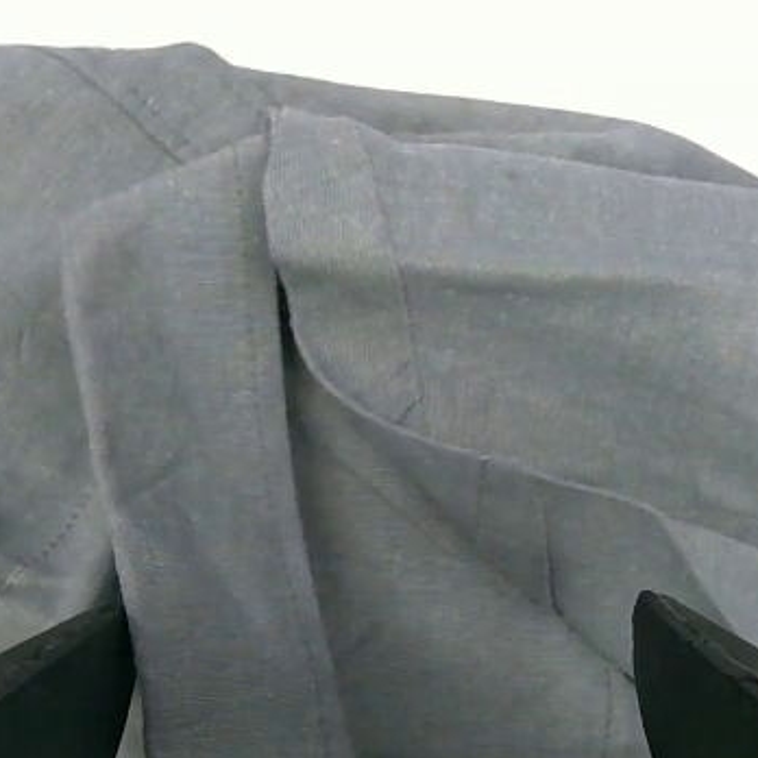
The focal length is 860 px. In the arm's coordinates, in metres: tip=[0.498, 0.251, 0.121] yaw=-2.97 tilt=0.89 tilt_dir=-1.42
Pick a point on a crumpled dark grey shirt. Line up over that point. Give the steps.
Crumpled dark grey shirt: at (582, 371)
Where the gripper would land: (384, 603)
Error right in the picture ≈ 0.042 m
Error up in the picture ≈ 0.047 m
Picture right, in the arm's axes = (cos(yaw), sin(yaw)) = (cos(-2.97), sin(-2.97)) = (-0.985, -0.171)
Picture up, in the arm's axes = (-sin(yaw), cos(yaw)) = (0.171, -0.985)
Move = error right × picture right + error up × picture up = 0.042 × (-0.985, -0.171) + 0.047 × (0.171, -0.985) = (-0.033, -0.053) m
Target = tip + move = (0.498, 0.251) + (-0.033, -0.053) = (0.465, 0.198) m
Length of the move = √((-0.033)² + (-0.053)²) = 0.062 m
Lined up to begin with (within 0.02 m)? 0.062 ≥ 0.02, so no
